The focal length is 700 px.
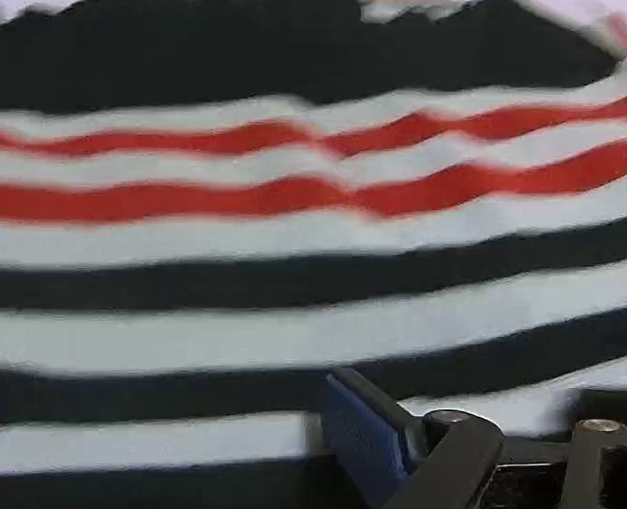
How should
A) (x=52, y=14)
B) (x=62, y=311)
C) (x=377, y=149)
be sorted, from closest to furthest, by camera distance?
(x=62, y=311) → (x=377, y=149) → (x=52, y=14)

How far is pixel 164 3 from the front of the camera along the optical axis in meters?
0.333

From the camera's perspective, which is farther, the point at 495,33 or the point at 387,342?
the point at 495,33

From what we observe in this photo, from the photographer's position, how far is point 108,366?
0.165 m

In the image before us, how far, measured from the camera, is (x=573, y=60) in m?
0.323

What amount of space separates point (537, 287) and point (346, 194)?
66 millimetres

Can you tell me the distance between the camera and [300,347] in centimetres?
17.9

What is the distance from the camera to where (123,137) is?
0.743 feet

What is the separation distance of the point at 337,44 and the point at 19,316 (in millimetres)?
213

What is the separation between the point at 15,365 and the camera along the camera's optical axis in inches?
6.28

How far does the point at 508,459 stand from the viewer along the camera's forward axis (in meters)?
0.098

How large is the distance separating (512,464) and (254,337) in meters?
0.094

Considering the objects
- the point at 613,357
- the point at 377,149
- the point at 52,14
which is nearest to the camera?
the point at 613,357

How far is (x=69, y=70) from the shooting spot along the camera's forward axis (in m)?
0.275

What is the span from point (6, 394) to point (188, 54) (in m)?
0.192

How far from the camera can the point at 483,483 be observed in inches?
3.54

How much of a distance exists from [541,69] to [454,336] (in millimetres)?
179

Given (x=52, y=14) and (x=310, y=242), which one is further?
(x=52, y=14)

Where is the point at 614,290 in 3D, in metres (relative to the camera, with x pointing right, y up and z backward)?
(0.099, -0.013, -0.213)

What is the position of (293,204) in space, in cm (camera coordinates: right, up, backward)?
(-0.6, 1.5, -20.7)

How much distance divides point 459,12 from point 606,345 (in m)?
0.228

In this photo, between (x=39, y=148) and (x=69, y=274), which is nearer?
(x=69, y=274)

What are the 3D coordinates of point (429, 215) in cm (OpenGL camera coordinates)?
(3.6, 1.2, -21.4)
